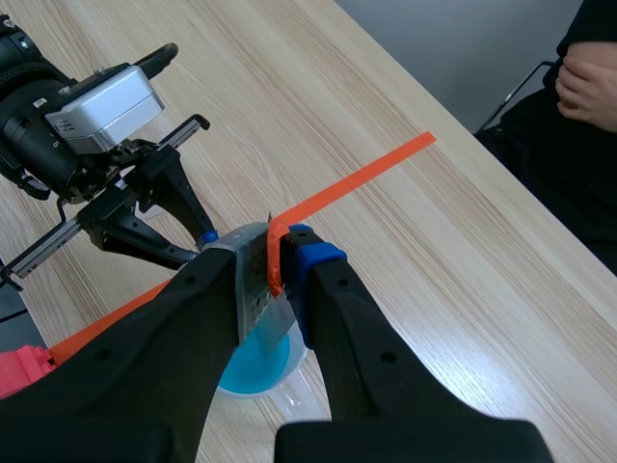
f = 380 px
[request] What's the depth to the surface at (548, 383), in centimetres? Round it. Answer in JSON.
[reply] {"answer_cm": 42}
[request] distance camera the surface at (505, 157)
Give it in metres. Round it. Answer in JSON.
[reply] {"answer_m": 0.75}
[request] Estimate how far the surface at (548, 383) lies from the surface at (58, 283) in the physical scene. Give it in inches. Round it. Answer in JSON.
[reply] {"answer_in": 21}
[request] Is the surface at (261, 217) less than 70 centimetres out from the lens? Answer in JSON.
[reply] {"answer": true}
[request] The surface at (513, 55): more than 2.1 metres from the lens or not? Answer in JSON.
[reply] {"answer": false}
